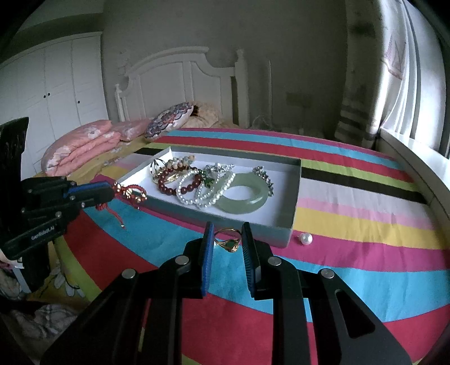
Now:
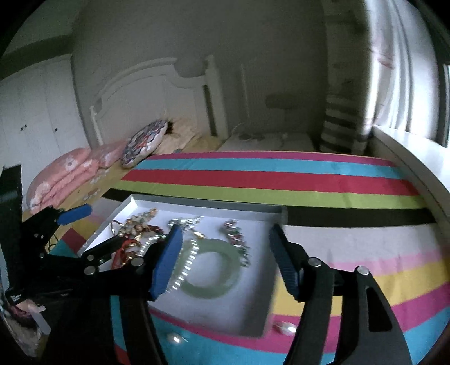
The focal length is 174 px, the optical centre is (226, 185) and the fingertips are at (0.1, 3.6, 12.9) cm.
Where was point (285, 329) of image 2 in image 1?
[305, 238]
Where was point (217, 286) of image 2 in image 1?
[248, 203]
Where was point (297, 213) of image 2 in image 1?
[310, 171]
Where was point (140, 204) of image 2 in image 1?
[177, 154]
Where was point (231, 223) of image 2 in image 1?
[260, 166]
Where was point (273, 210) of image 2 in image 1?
[293, 163]
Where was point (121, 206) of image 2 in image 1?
[160, 153]
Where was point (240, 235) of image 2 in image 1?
[265, 175]
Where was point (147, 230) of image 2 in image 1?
[187, 168]
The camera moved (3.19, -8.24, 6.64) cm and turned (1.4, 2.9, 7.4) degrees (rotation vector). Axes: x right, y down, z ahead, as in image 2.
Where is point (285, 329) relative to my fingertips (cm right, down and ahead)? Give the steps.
Match in image 1: (305, 238)
Lens distortion: too large to triangulate
Depth: about 11.3 cm
Right of the camera: about 5.5 cm
Down from the camera: about 13.5 cm
Offset = (right, down, depth) - fingertips = (5.5, 13.5, 11.3) - (0.1, 3.6, 12.9) = (5.4, 9.9, -1.6) cm
Between the fingers? no
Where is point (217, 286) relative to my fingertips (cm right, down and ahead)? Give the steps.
Match in image 1: (248, 203)
Lens distortion: too large to triangulate
Depth: about 15.8 cm
Right of the camera: about -1.0 cm
Down from the camera: about 10.6 cm
Offset = (right, down, depth) - fingertips = (-1.0, 10.6, 15.8) - (0.1, 3.6, 12.9) = (-1.1, 7.0, 2.9) cm
Between the fingers? no
